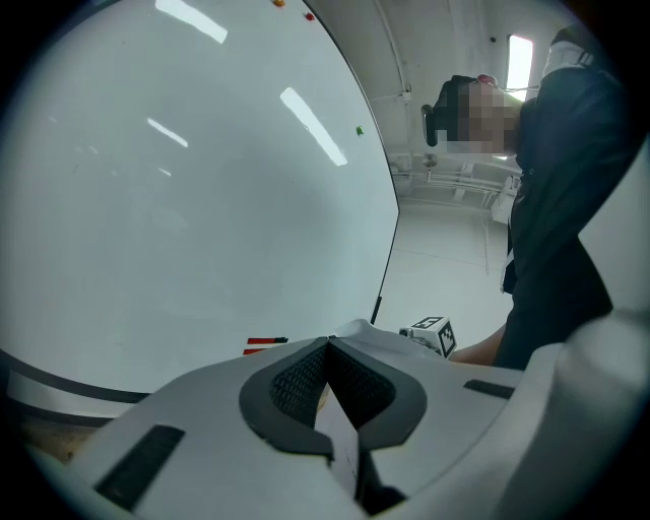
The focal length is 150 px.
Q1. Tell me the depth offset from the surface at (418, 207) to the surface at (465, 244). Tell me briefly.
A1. Roughly -0.53 meters.

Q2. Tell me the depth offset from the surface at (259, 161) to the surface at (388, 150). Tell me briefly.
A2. Roughly 1.58 meters.

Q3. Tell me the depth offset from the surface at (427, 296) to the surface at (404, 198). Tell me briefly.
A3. Roughly 0.54 meters.

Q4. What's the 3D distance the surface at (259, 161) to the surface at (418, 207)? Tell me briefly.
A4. approx 2.96 meters

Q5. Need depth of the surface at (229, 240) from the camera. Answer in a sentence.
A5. The depth is 0.18 meters.

